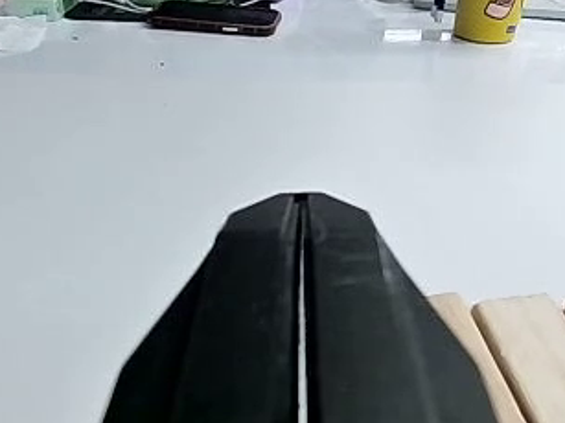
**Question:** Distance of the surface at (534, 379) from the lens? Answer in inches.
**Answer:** Somewhere near 7.4 in.

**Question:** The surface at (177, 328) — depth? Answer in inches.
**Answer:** Maybe 2.7 in.

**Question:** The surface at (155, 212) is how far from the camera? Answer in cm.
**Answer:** Looks like 30.5 cm.

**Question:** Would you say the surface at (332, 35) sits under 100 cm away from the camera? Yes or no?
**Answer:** Yes

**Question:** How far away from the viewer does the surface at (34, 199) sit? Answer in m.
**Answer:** 0.313 m, roughly.

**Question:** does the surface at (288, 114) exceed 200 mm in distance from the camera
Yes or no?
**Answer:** Yes

